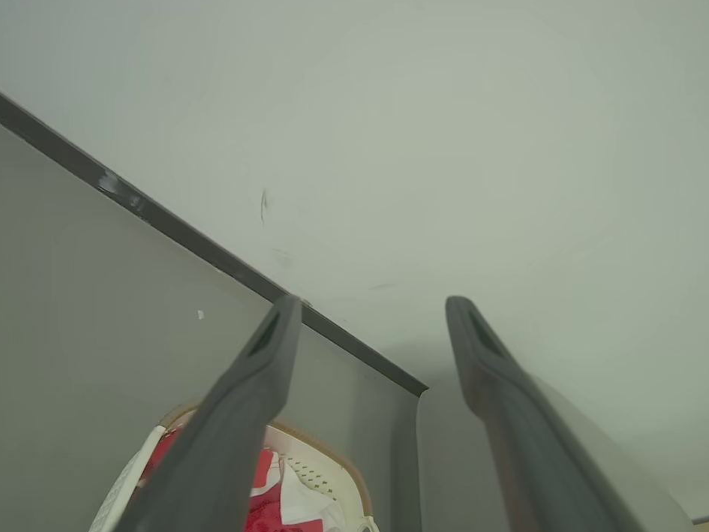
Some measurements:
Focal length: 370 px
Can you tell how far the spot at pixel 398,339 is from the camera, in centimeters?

Somewhere near 79.4 centimeters.

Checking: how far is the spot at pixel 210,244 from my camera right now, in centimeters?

67.3 centimeters from the camera.

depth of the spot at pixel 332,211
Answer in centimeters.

Roughly 60.6 centimeters from the viewpoint.

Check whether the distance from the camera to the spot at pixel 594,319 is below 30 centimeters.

no

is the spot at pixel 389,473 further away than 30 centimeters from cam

yes

